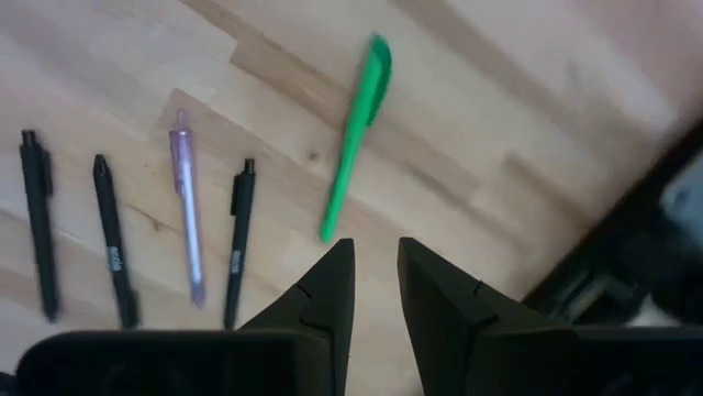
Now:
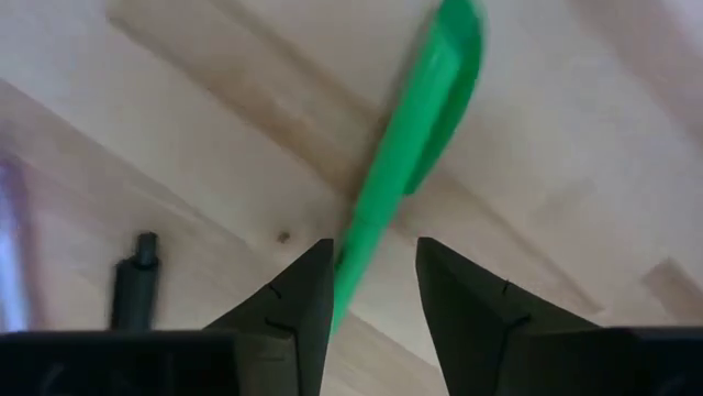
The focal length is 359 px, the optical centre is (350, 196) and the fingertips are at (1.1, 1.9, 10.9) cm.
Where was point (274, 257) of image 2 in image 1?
[308, 170]
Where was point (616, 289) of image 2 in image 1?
[486, 172]
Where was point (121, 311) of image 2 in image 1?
[237, 201]
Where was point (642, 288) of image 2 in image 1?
[502, 172]
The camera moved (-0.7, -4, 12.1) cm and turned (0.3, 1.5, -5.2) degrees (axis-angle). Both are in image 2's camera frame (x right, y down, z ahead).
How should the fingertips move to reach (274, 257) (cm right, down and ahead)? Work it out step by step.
In image 1: (308, 170)
Lens distortion: small
With the camera's turn undone = (308, 170) rotated by (-0.3, -1.5, 5.2) degrees = (301, 168)
Shift in y = 168 - 257 = -89 px
Pixels from centre = 168 - 196 = -28 px
Depth = (focal length × move down - pixels from centre × move ahead) / shift = (359 × (-4) - (-28) × 12.1) / (-89) = (-1436 - (-338.8)) / (-89) = -1097.2 / (-89) = 12.3 cm
Right of the camera = (x - centre x) × depth / focal length = (274 - 350) × 12.3 / 359 = -2.6 cm
Down from the camera = (y - centre y) × depth / focal length = (257 - 196) × 12.3 / 359 = 2.1 cm
From the fingertips = (right, down, depth) - fingertips = (-2.6, 2.1, 12.3) - (1.1, 1.9, 10.9) = (-3.7, 0.2, 1.4) cm
Between the fingers? maybe
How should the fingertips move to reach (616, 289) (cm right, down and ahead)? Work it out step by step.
In image 1: (486, 172)
Lens distortion: small
With the camera's turn undone = (486, 172) rotated by (-0.3, -1.5, 5.2) degrees = (477, 186)
Shift in x = 477 - 616 = -139 px
Pixels from centre = 477 - 350 = 127 px
Depth = (focal length × move right - pixels from centre × move ahead) / shift = (359 × (-0.7) - 127 × 12.1) / (-139) = (-251.3 - 1536.7) / (-139) = -1788 / (-139) = 12.9 cm
Right of the camera ≈ 9.7 cm
Down from the camera ≈ 3.4 cm
From the fingertips = (right, down, depth) - fingertips = (9.7, 3.4, 12.9) - (1.1, 1.9, 10.9) = (8.6, 1.5, 2.0) cm
Between the fingers? no
